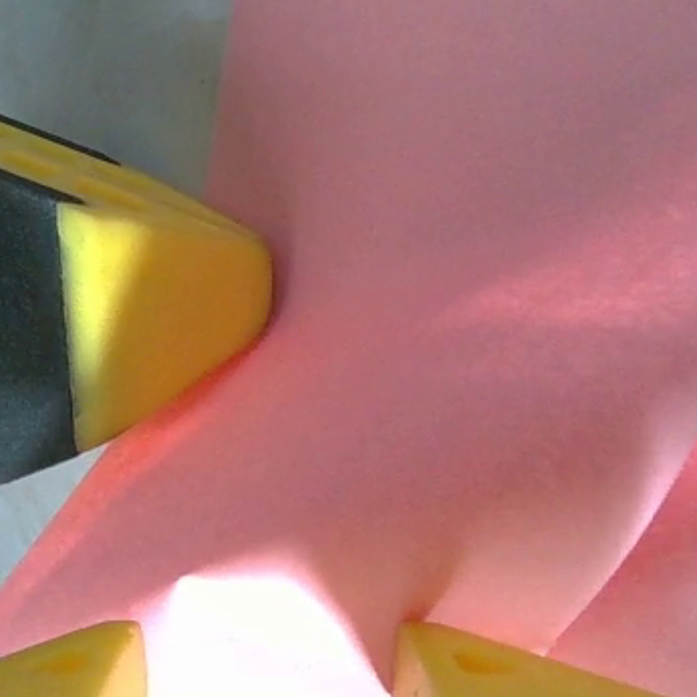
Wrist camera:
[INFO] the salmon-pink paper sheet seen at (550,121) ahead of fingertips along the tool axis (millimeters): 37
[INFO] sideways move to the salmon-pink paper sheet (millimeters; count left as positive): -37
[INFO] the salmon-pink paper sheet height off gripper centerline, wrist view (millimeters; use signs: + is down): -56
